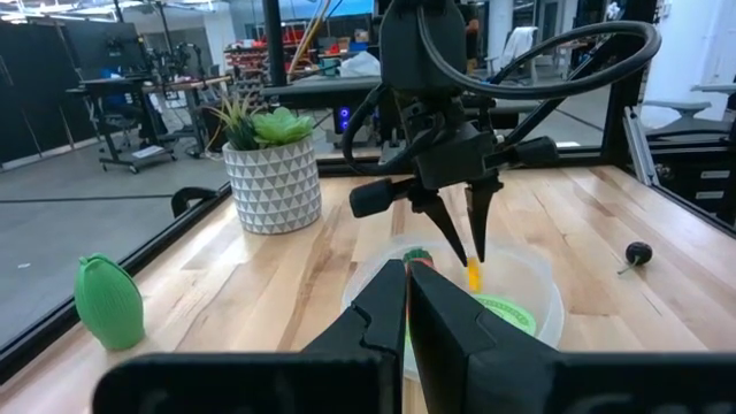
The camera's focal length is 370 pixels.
<question>For this image, determine the depth of pixel <139, 225>. [centimetres] Answer in JSON.</question>
<answer>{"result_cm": 265.0}</answer>
<question>Now find how far pixel <696, 216> is from pixel <643, 322>. [centimetres] Answer in JSON.</question>
<answer>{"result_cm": 29.0}</answer>
<question>Estimate how far from the lens pixel <137, 237> is. [centimetres] Answer in JSON.</question>
<answer>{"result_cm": 249.1}</answer>
<question>Which object, pixel <643, 322> or pixel <696, 216>, has more distance to the camera? Answer in JSON.</question>
<answer>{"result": "pixel <696, 216>"}</answer>
<question>What's nearer the camera in this picture, pixel <327, 257> or pixel <437, 350>? Answer in JSON.</question>
<answer>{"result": "pixel <437, 350>"}</answer>
<question>how far is it pixel <327, 257> to pixel <139, 225>
[centimetres] Answer in JSON.</question>
<answer>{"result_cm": 269.9}</answer>
<question>Quick one: depth of pixel <451, 360>? [centimetres] Answer in JSON.</question>
<answer>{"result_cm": 6.4}</answer>
<question>If you stretched a string from pixel <437, 350> straight to pixel <451, 360>, how long would it be? [centimetres] Answer in JSON.</question>
<answer>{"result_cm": 0.8}</answer>
